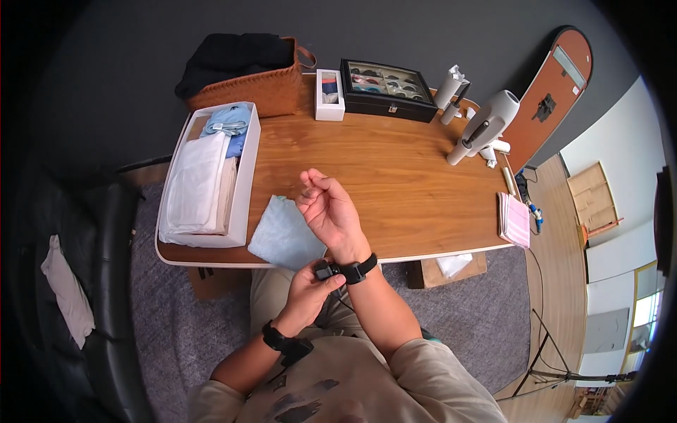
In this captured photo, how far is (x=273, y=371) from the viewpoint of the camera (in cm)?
33.5

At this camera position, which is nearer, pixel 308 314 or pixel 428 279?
pixel 308 314

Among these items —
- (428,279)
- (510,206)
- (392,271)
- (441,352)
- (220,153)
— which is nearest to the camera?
(441,352)

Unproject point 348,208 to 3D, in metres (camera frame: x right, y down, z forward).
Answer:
(0.012, -0.021, 0.350)

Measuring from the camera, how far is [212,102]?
488 mm

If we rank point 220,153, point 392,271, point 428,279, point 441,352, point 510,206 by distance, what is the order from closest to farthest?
point 441,352 → point 220,153 → point 510,206 → point 428,279 → point 392,271

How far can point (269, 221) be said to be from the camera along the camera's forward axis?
1.673 feet

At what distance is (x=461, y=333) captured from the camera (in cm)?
125.2

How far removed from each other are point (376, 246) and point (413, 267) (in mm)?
754

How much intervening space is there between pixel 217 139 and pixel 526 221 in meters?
1.070

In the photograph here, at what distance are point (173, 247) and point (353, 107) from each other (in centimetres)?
69.1

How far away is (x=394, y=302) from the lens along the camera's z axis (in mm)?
360

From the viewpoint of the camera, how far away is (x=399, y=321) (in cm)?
35.4

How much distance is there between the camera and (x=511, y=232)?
1.979ft

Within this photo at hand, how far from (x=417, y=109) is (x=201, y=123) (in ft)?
2.332

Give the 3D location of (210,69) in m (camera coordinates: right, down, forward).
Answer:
(-0.429, -0.502, 0.482)

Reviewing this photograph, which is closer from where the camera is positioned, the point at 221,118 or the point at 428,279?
the point at 221,118

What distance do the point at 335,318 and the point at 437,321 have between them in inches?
38.38

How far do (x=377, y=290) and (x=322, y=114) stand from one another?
1.779 ft

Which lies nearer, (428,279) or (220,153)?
(220,153)

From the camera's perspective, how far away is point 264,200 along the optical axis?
0.541 metres

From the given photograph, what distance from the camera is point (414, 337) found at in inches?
13.90

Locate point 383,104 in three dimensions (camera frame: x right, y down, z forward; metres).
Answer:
(0.144, -0.394, 0.644)
